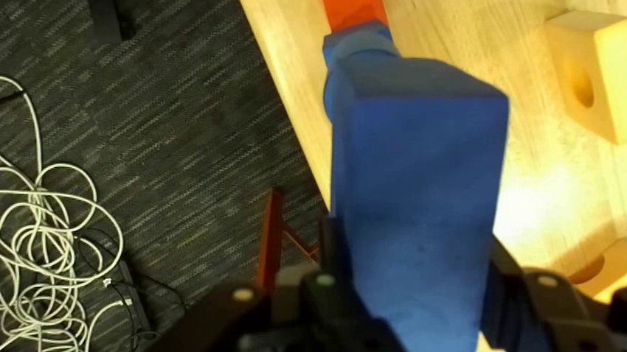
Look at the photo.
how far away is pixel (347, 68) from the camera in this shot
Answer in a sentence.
It's about 17 cm away.

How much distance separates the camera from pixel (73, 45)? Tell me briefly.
Approximately 136 cm.

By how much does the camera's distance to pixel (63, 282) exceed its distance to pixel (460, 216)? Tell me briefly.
Around 142 cm deeper.

